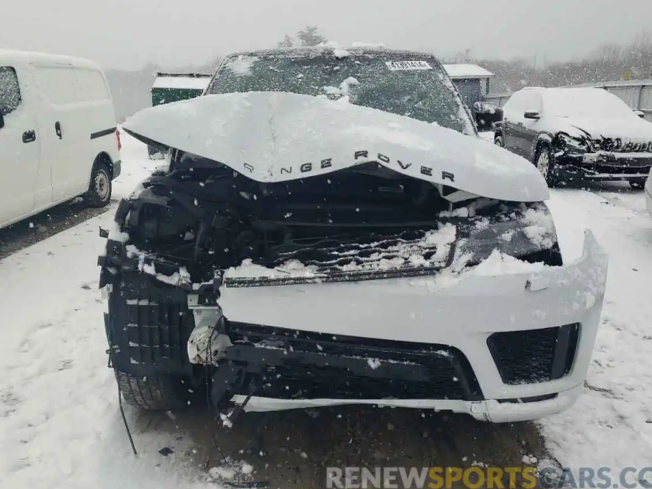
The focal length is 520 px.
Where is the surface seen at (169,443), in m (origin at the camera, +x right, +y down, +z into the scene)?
(-0.76, 0.97, 2.58)

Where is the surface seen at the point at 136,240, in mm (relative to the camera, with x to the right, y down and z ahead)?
(-830, -17, 2317)

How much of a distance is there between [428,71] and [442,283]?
2.40 m

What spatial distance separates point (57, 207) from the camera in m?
7.75

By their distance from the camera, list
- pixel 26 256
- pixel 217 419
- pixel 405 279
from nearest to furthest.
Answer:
pixel 405 279 < pixel 217 419 < pixel 26 256

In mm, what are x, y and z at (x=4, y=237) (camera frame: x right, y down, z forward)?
(-3737, -86, 6179)

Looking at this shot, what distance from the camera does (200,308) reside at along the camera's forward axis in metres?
2.16

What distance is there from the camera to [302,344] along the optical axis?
2.03m

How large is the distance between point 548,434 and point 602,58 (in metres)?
44.9

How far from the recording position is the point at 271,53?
12.9ft

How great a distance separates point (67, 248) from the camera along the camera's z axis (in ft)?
19.0

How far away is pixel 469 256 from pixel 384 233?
0.42m

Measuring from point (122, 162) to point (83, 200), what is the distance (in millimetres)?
4714

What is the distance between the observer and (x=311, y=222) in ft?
7.66

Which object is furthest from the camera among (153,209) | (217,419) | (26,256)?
(26,256)

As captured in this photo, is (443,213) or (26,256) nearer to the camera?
(443,213)

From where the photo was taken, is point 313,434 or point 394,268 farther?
point 313,434

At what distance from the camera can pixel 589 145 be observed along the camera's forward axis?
810 cm

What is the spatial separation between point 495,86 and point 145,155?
36414mm

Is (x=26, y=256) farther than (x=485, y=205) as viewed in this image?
Yes

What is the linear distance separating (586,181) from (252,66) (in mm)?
7587

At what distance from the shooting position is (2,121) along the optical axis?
4938 mm

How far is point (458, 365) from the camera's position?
1985mm
